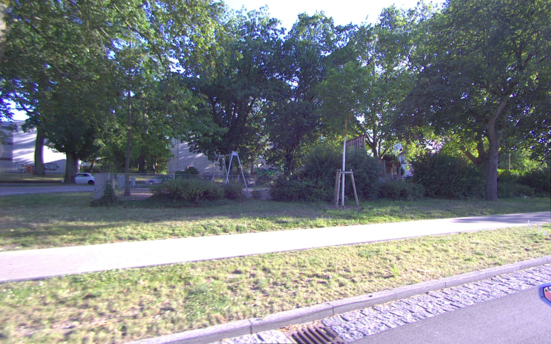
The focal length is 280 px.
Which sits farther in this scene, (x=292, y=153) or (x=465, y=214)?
(x=292, y=153)

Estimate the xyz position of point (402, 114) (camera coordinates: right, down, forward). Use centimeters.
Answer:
(691, -315, 1562)

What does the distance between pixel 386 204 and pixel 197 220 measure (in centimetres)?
725

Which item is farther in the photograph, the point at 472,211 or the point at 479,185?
the point at 479,185

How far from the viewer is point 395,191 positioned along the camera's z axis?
44.8 ft

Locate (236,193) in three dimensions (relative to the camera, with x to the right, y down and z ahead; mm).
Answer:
(-1619, 741, 11060)

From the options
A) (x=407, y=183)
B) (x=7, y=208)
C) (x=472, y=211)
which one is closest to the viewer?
(x=7, y=208)

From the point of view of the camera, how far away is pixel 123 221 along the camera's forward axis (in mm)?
6681

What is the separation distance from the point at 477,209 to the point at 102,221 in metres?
13.1

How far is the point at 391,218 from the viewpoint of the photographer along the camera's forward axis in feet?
28.9

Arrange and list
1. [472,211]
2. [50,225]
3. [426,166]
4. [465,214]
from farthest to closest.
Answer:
[426,166] → [472,211] → [465,214] → [50,225]

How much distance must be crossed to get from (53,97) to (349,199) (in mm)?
12747

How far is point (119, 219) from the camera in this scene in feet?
22.3

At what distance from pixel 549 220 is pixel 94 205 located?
47.1 ft

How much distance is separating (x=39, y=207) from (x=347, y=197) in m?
10.8

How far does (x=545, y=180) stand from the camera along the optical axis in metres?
19.4

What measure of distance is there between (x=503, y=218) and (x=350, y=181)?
4.96 meters

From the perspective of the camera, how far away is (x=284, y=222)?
7527 millimetres

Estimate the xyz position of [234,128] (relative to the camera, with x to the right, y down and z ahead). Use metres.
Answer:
(-4.39, -4.51, 28.96)

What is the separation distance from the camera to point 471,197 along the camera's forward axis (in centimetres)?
1456

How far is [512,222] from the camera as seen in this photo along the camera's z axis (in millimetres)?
8414

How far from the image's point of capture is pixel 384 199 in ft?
40.6

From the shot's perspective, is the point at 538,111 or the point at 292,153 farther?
the point at 292,153
